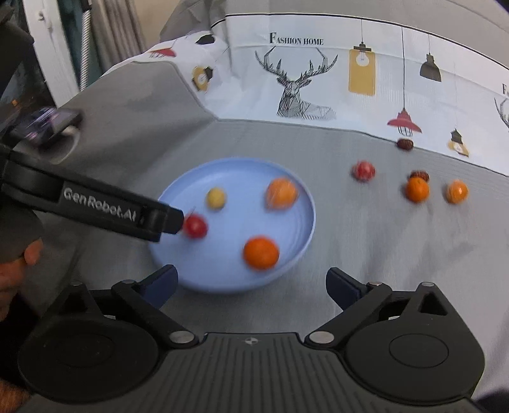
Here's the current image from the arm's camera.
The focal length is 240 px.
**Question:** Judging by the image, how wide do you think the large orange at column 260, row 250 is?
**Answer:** 36 mm.

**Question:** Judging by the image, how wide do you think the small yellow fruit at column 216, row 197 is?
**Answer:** 26 mm.

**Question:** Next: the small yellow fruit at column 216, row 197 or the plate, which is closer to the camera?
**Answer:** The plate.

